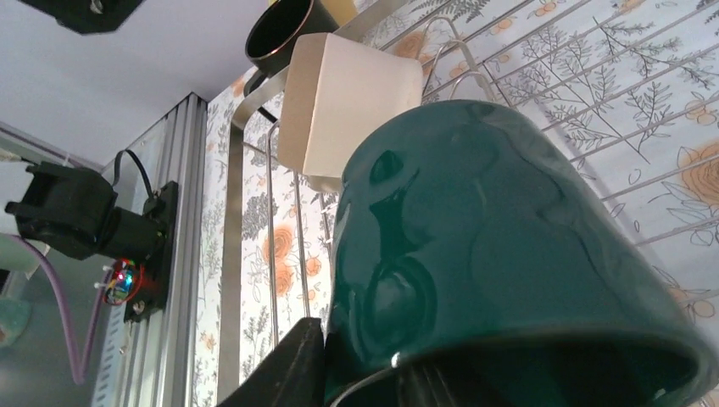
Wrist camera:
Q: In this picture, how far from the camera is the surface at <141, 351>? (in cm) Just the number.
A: 41.2
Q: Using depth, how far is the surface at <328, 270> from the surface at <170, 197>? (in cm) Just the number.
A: 31.1
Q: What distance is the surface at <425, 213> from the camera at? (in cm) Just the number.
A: 8.4
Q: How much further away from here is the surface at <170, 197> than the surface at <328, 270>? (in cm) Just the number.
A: 18.9
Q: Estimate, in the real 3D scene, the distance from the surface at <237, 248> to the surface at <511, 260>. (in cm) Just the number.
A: 37.2
